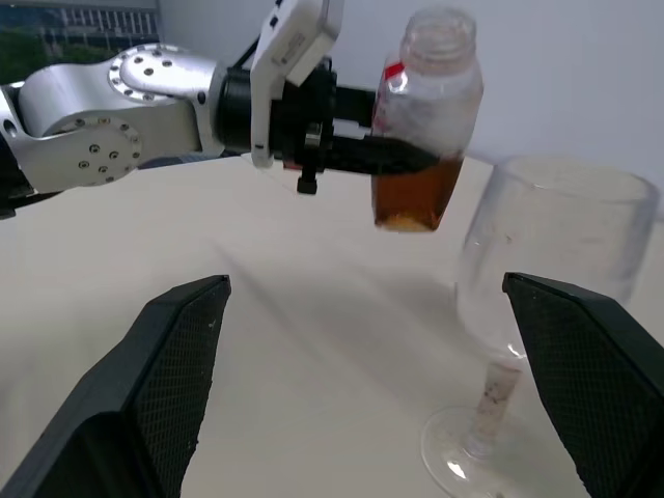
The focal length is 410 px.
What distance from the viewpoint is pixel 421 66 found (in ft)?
0.765

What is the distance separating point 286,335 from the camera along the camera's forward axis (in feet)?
1.122

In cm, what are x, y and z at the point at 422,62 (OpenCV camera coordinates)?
(5.4, -10.7, 23.2)

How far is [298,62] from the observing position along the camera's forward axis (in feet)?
0.721

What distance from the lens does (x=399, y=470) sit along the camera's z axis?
0.244m

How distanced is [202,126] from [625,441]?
26.1 cm

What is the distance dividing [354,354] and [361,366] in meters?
0.014

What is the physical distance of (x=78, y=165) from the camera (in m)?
0.248

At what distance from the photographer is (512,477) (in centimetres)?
24.0

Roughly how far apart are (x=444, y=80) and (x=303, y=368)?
0.221m

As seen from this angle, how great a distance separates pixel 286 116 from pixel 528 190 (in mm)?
152

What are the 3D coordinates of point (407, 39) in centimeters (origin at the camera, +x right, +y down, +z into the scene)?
(4.6, -12.1, 23.4)

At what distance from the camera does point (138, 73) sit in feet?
0.810

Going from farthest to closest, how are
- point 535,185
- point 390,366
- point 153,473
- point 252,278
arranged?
point 252,278 > point 390,366 > point 535,185 > point 153,473

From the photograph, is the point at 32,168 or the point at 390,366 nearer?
the point at 32,168

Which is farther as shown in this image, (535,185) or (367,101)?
(367,101)

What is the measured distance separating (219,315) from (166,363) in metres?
0.027

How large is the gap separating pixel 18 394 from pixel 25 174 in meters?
0.156

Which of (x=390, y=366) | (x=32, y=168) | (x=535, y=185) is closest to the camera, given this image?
(x=535, y=185)

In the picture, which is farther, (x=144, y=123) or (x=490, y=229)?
(x=144, y=123)

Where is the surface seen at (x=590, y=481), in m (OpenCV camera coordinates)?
(0.045, 0.040, 0.070)

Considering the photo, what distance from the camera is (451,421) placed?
273mm

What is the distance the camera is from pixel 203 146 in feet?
0.903
